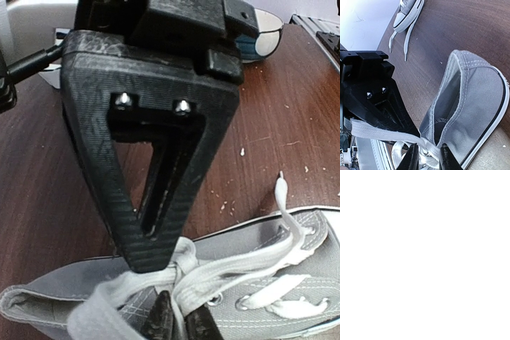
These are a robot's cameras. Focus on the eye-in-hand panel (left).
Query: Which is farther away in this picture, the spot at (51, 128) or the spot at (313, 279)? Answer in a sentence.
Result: The spot at (51, 128) is the farther one.
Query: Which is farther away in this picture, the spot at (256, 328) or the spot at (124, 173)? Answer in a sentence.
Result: The spot at (124, 173) is the farther one.
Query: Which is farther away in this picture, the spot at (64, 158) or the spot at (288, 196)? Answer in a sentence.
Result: The spot at (64, 158) is the farther one.
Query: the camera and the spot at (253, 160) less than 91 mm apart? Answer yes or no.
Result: No.
